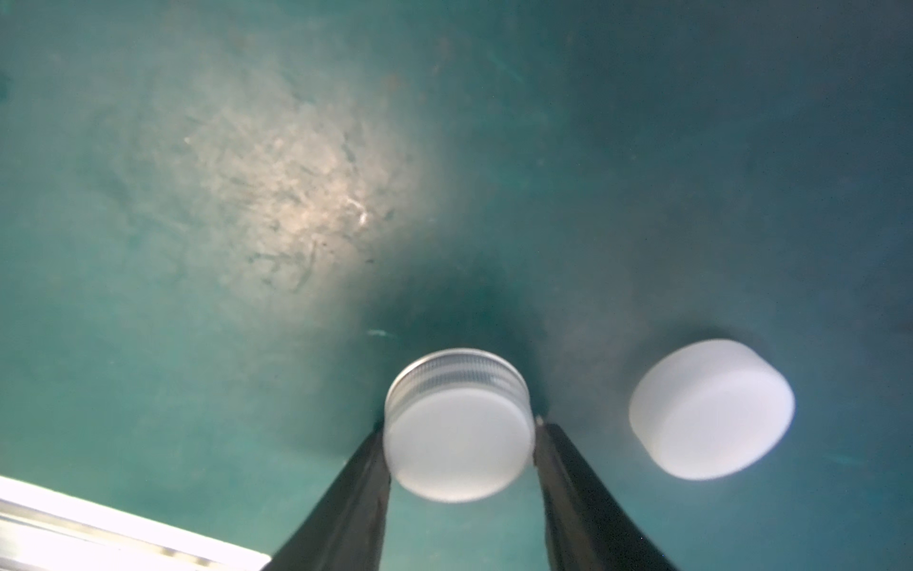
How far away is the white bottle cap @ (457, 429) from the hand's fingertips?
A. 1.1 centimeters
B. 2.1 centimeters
B
